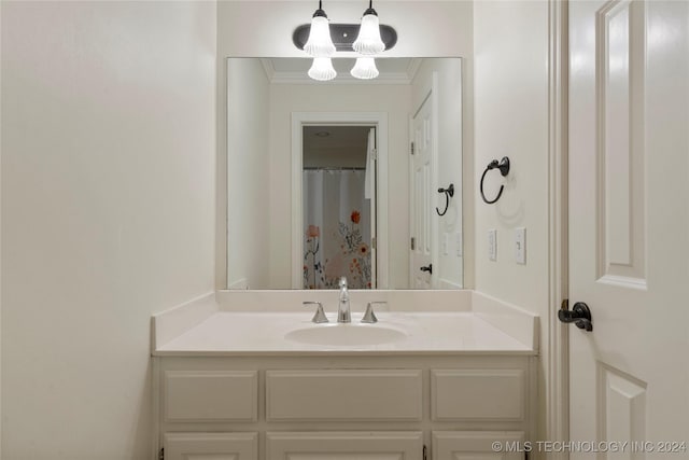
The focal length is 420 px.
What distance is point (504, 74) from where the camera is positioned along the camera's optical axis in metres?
1.45

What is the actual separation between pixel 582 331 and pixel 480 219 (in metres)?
0.74

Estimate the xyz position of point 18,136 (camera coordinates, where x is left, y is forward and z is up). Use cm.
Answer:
(54, 69, 15)

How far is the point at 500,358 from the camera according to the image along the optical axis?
121cm

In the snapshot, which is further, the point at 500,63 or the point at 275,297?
the point at 275,297

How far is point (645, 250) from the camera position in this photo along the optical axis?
82 centimetres

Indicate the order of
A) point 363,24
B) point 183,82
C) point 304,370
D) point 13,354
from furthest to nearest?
point 363,24 > point 183,82 > point 304,370 > point 13,354

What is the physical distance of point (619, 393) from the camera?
35.4 inches

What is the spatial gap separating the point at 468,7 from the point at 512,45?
557 millimetres

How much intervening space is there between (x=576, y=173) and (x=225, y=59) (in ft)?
4.76

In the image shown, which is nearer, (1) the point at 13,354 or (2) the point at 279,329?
(1) the point at 13,354

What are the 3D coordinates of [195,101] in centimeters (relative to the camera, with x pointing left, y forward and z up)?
(55, 154, 47)

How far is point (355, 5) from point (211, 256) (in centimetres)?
124

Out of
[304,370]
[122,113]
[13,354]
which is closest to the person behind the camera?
[13,354]

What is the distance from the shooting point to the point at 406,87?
1.82 meters

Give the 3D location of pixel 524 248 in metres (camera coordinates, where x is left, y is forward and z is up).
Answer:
(-0.54, 1.26, -0.06)

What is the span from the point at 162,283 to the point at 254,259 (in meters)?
0.59

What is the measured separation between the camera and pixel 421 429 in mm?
1196

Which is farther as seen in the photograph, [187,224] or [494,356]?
[187,224]

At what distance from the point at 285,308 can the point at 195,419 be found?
2.13ft

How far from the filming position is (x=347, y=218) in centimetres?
184

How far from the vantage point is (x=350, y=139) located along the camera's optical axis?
1835 mm

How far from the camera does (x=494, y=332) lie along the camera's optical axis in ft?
4.66
